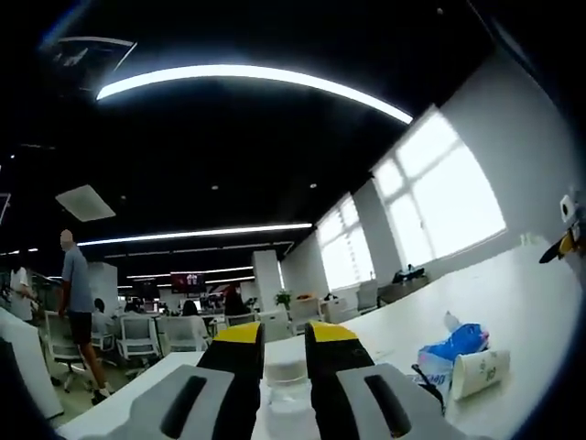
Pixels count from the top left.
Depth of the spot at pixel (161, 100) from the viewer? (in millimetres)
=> 1380
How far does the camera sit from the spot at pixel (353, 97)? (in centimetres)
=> 155.3
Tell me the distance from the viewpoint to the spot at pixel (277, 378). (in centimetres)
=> 10.2
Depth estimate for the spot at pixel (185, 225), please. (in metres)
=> 4.049
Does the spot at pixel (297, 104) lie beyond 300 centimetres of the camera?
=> no
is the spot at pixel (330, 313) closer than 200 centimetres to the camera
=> no
